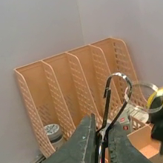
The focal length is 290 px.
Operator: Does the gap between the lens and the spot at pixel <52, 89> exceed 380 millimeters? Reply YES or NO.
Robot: YES
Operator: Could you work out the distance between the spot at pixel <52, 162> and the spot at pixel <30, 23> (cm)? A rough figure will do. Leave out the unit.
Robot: 79
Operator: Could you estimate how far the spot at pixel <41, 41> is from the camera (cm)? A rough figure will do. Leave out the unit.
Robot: 88
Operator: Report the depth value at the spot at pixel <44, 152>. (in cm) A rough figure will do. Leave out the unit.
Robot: 86
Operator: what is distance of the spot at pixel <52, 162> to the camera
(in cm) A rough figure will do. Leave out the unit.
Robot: 9
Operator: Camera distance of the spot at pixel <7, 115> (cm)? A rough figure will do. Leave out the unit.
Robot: 82
